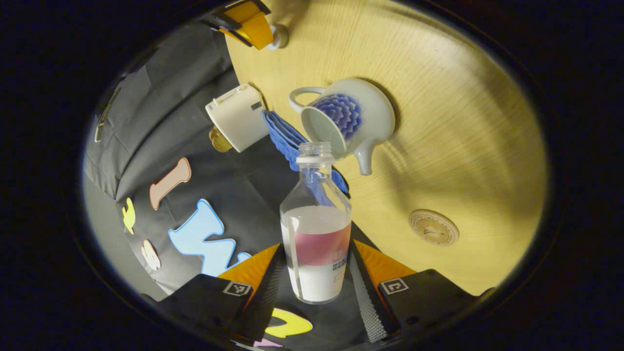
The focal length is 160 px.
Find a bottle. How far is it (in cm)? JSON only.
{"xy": [315, 207], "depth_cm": 10.4}
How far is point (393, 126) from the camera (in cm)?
12.4
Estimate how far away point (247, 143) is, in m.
0.521
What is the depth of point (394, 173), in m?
0.193
